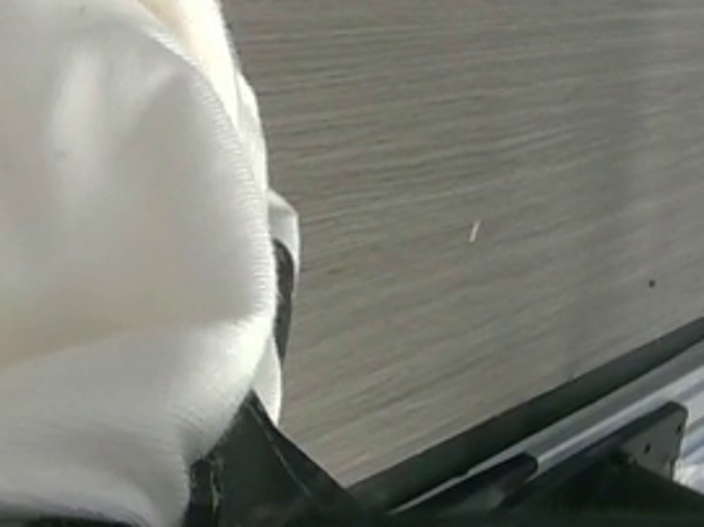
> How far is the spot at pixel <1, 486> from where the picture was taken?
90 millimeters
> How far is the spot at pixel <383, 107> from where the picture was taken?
355 millimeters
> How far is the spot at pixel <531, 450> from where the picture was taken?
520 millimeters
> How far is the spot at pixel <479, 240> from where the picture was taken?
428 millimeters
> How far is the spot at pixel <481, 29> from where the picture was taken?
387 millimeters
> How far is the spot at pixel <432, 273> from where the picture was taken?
408 millimeters
